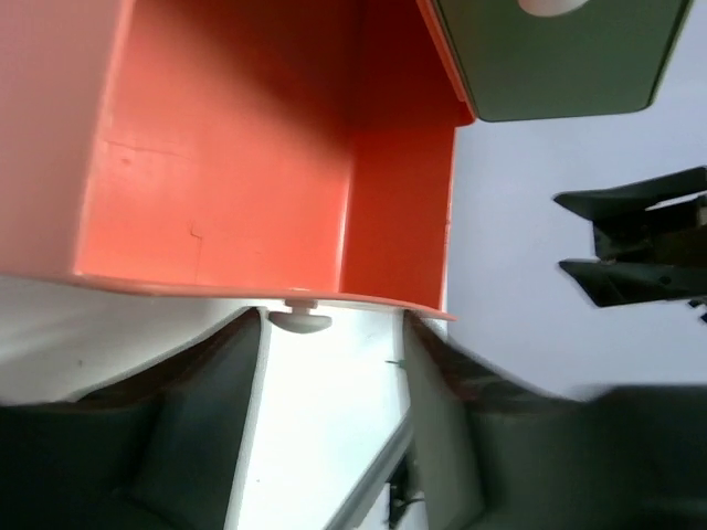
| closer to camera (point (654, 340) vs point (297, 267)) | point (297, 267) |
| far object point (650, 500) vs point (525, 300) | point (525, 300) |
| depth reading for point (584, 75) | 16.6 cm |
